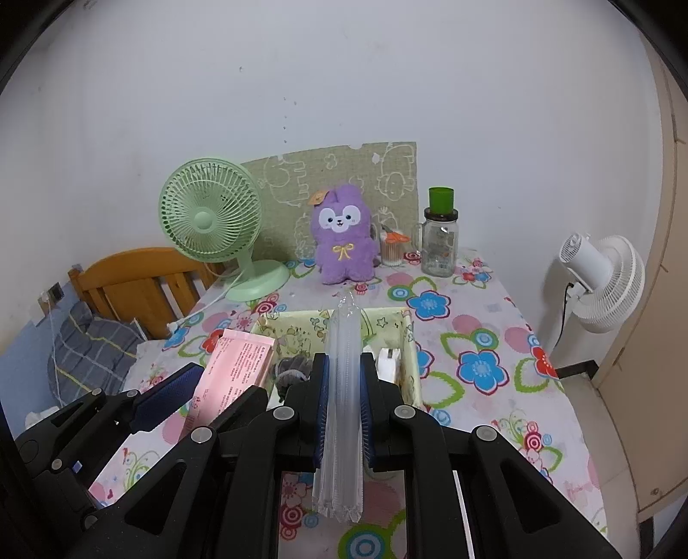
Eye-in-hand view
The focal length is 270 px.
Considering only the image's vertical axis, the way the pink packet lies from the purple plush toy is down.
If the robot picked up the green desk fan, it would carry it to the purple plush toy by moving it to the right in the frame.
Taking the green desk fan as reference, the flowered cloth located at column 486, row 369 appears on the right side in the photo.
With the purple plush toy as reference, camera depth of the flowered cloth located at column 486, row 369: closer.
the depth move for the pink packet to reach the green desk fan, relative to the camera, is farther
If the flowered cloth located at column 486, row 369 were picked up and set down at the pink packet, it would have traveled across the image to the left.
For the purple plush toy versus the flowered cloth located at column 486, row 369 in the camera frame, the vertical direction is up.
